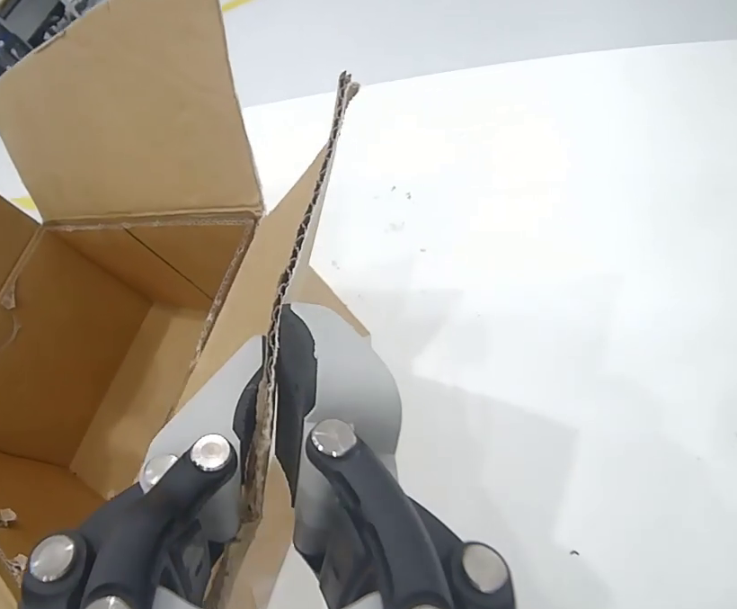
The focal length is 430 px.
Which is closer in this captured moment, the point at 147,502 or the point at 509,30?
the point at 147,502

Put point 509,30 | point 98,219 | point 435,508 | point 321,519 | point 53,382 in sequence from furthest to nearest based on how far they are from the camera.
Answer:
point 509,30, point 53,382, point 98,219, point 435,508, point 321,519

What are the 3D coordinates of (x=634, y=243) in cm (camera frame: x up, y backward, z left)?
(3.9, -32.3, -17.4)

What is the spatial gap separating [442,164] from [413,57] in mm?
1359

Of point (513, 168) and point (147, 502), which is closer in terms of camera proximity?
point (147, 502)

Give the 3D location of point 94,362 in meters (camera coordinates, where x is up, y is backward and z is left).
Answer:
(-0.061, -0.412, 0.294)

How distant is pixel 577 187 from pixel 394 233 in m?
0.14

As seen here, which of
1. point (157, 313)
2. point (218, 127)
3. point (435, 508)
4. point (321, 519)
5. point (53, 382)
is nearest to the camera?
point (321, 519)

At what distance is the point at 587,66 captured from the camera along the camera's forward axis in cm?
41.2

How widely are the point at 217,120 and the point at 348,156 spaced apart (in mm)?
278

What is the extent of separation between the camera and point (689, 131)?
1.138 feet

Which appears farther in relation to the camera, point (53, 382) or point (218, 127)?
point (53, 382)

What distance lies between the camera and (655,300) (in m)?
0.30

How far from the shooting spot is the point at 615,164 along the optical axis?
0.36 metres

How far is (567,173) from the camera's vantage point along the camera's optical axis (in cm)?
36.9

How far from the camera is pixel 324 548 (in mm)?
87

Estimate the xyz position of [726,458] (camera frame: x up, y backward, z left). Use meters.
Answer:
(-0.080, -0.246, -0.187)

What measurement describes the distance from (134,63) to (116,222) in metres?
0.13

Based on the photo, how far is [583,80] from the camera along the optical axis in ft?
1.33

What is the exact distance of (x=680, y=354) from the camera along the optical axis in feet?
0.92

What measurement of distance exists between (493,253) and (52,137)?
346 mm

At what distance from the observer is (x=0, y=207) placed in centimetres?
32.7

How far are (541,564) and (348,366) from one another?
0.732 ft
